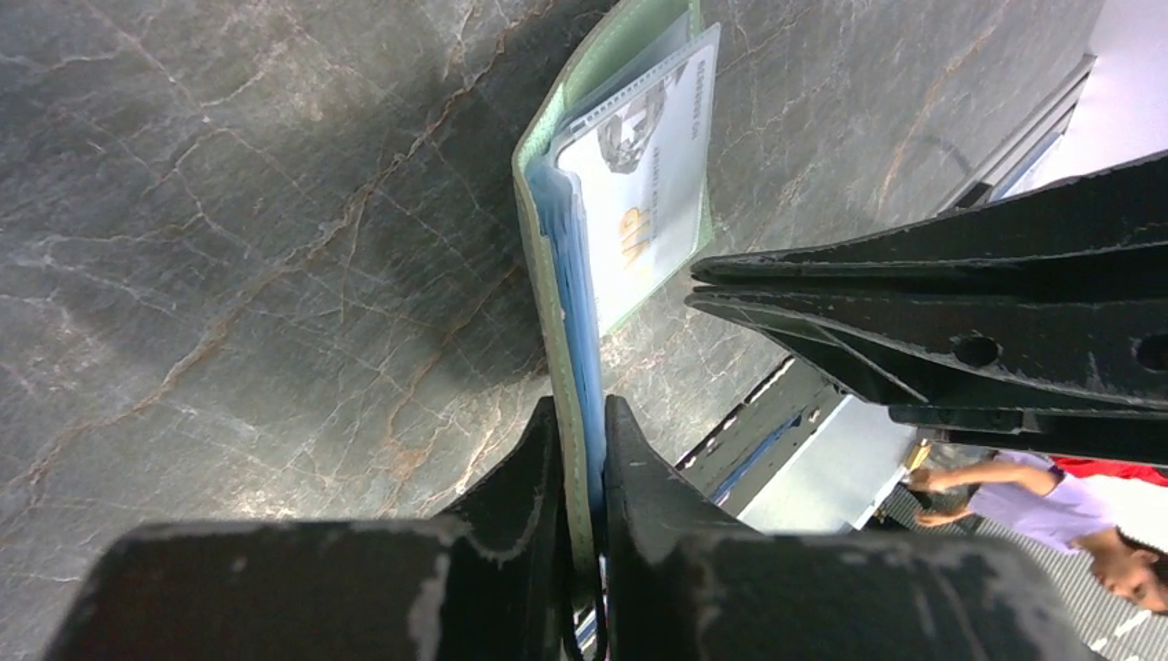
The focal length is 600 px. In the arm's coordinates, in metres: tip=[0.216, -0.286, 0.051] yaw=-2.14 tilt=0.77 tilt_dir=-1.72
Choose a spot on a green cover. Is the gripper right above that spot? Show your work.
Green cover: pixel (594, 54)
Going straight down, the gripper lands at: (487, 333)
Gap right in the picture ≈ 0.028 m
Gap up in the picture ≈ 0.075 m
Picture right, in the arm's axes = (cos(yaw), sin(yaw)) = (cos(-2.14), sin(-2.14)) = (-0.539, -0.842)
Picture up, in the arm's axes = (-sin(yaw), cos(yaw)) = (0.842, -0.539)
Move = gap right · picture right + gap up · picture up = 0.028 · (-0.539, -0.842) + 0.075 · (0.842, -0.539) = (0.048, -0.064) m
Goal = tip + move = (0.216, -0.286) + (0.048, -0.064) = (0.264, -0.350) m
Distance to move = √(0.048² + (-0.064)²) = 0.080 m
Lined up (within 0.02 m)? 0.080 ≥ 0.02, so no
